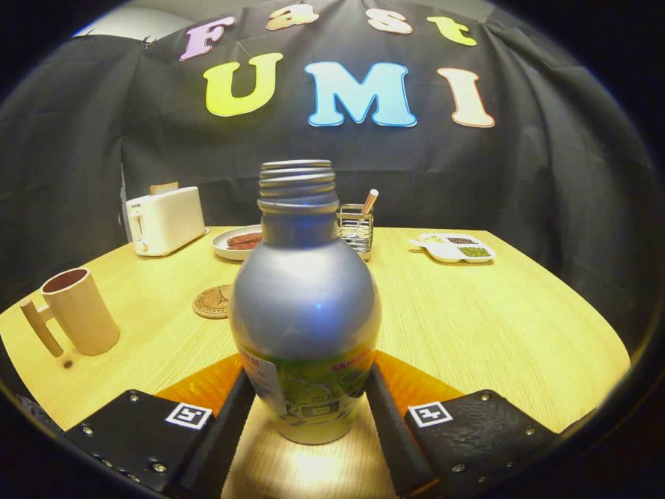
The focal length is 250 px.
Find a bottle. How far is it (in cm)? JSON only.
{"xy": [305, 313], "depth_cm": 7.7}
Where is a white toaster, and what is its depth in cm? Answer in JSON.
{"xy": [165, 220], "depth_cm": 52.6}
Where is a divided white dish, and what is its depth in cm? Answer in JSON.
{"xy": [453, 248], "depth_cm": 44.3}
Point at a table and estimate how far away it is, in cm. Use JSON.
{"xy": [498, 321], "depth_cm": 23.1}
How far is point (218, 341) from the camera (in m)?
0.238
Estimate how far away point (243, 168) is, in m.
0.768
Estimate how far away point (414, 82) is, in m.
0.510
